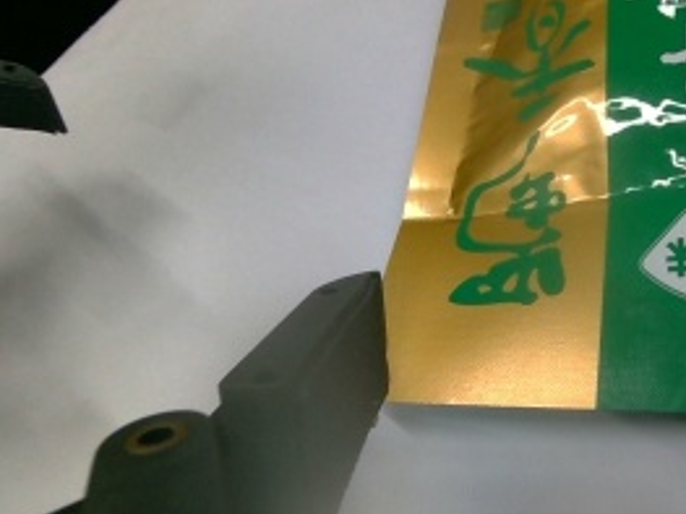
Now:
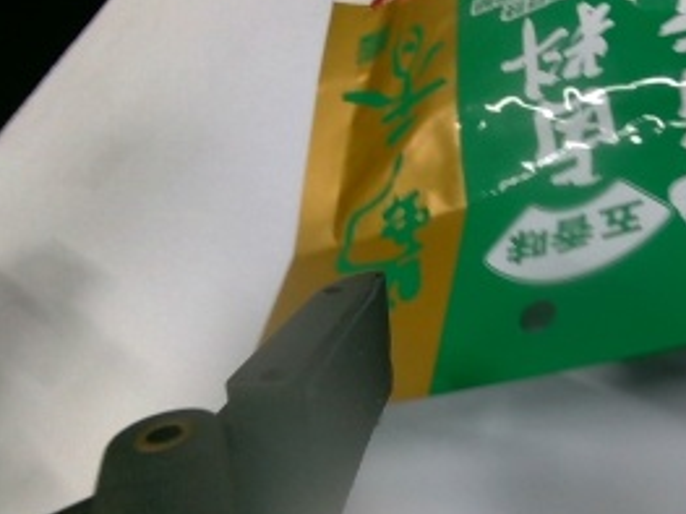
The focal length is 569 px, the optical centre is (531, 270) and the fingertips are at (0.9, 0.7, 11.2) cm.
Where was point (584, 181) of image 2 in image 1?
out of view
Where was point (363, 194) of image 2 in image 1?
[489, 167]
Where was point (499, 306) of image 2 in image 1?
[662, 321]
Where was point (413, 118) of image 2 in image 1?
[550, 97]
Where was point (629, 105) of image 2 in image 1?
out of view
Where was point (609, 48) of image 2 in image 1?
out of view
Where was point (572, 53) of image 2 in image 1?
out of view
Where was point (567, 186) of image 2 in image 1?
out of view
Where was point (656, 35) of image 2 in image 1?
out of view
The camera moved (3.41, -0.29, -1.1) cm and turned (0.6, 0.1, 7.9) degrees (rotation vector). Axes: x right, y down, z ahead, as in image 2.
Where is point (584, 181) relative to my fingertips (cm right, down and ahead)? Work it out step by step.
Match in image 1: out of view, so can't triangulate
Depth by eye: about 13.2 cm
Right of the camera = (x - centre x) * depth / focal length = (584 - 531) * 13.2 / 569 = 1.2 cm
Down from the camera = (y - centre y) * depth / focal length = (181 - 270) * 13.2 / 569 = -2.1 cm
From the fingertips = (right, down, depth) - fingertips = (1.2, -2.1, 13.2) - (0.9, 0.7, 11.2) = (0.3, -2.8, 2.0) cm
Between the fingers? no
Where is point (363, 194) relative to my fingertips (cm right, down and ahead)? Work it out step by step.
Match in image 1: (489, 167)
Lens distortion: small
Without the rotation = (489, 167) rotated by (-0.6, -0.1, -7.9) degrees = (475, 180)
Shift in x = 475 - 363 = 112 px
Pixels from centre = 475 - 531 = -56 px
Depth = (focal length * move right - pixels from centre * move ahead) / shift = (569 * 3.41 - (-56) * (-1.1)) / 112 = (1940.29 - 61.6) / 112 = 1878.69 / 112 = 16.8 cm
Right of the camera = (x - centre x) * depth / focal length = (363 - 531) * 16.8 / 569 = -5.0 cm
Down from the camera = (y - centre y) * depth / focal length = (194 - 270) * 16.8 / 569 = -2.2 cm
From the fingertips = (right, down, depth) - fingertips = (-5.0, -2.2, 16.8) - (0.9, 0.7, 11.2) = (-5.9, -2.9, 5.6) cm
Between the fingers? no
